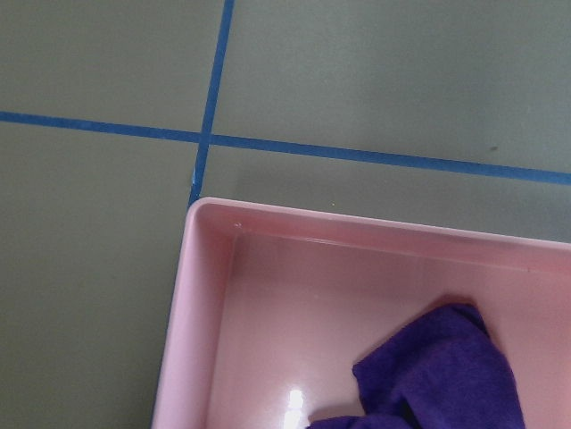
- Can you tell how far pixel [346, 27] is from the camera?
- 39.3 cm.
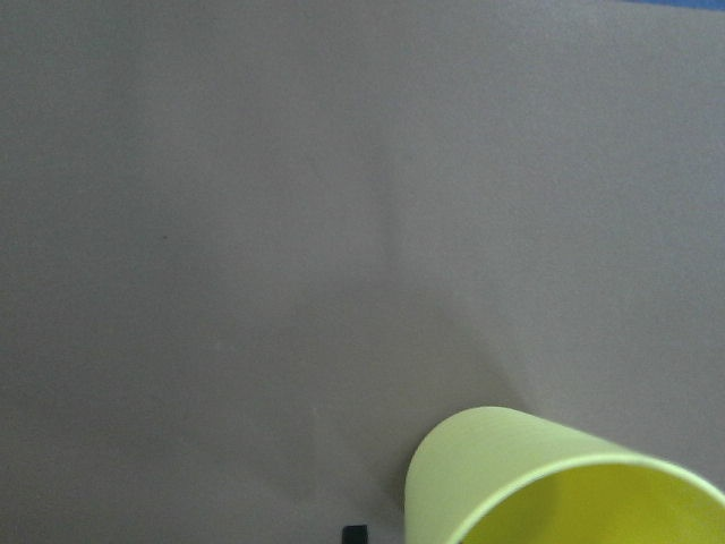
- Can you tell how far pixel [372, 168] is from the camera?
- 18.4 cm.
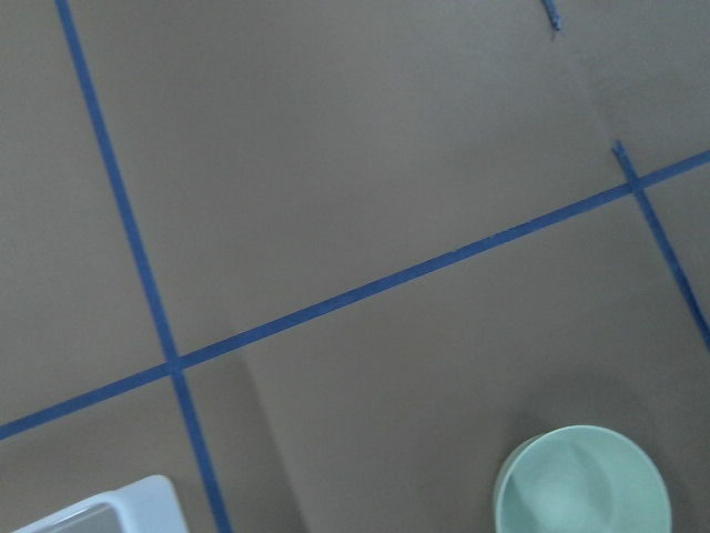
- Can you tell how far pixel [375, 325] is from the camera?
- 40.3 cm.
